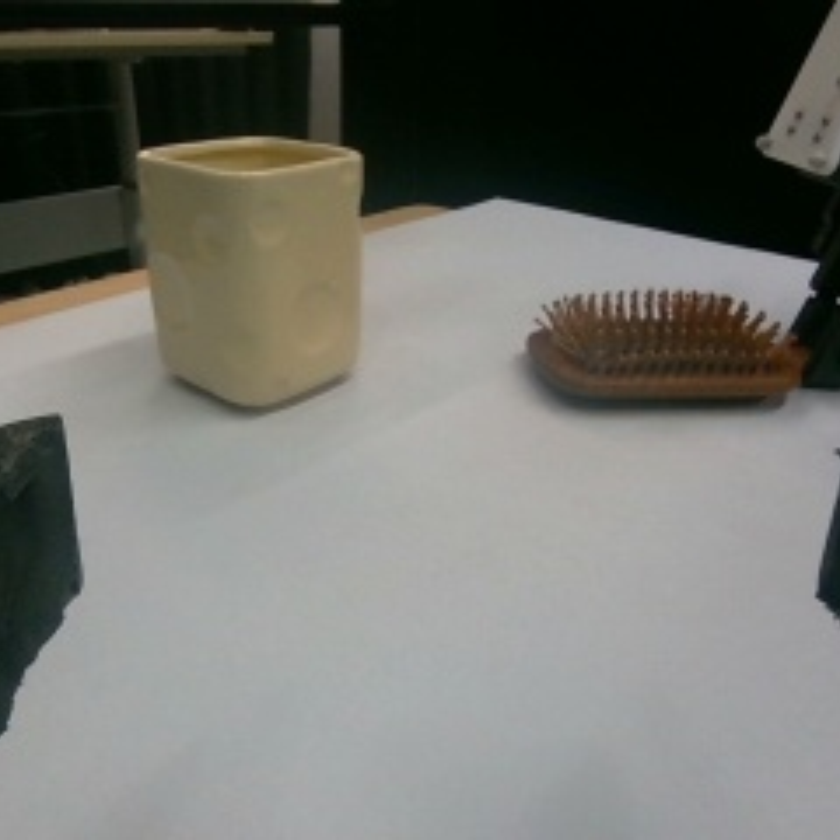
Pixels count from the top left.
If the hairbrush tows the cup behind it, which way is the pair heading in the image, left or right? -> right
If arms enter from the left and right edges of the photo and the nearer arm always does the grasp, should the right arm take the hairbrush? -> yes
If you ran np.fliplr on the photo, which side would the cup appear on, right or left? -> right
